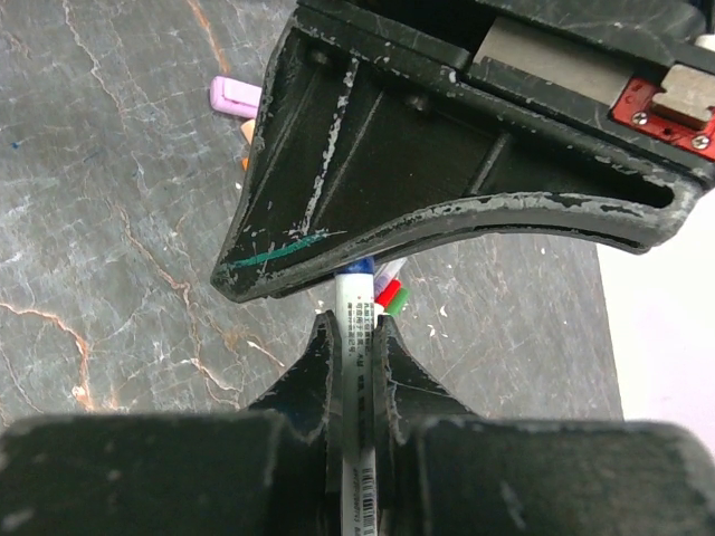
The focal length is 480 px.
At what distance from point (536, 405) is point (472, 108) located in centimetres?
52.0

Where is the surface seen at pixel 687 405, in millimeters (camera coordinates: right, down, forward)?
(455, 190, 650)

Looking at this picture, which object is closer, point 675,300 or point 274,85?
point 274,85

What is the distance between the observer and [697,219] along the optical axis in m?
0.614

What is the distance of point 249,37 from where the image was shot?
35.8 centimetres

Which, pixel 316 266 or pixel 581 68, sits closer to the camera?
pixel 581 68

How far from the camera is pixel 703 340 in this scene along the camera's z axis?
24.62 inches

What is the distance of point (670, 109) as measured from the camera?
7.9cm

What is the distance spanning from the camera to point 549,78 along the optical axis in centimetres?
9.1

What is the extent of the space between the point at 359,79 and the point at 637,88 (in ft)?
0.197

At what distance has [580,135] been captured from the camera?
0.291 ft

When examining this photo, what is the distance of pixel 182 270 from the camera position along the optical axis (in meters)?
0.310

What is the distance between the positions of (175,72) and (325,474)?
33.2 centimetres

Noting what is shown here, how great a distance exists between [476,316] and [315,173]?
0.396 metres

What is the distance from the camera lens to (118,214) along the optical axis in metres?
0.290

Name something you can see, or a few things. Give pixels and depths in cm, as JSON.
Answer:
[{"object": "lilac cap", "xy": [232, 97], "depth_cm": 32.8}]

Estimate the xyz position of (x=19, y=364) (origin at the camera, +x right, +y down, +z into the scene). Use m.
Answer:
(-0.175, 0.050, 0.252)

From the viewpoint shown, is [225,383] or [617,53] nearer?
[617,53]
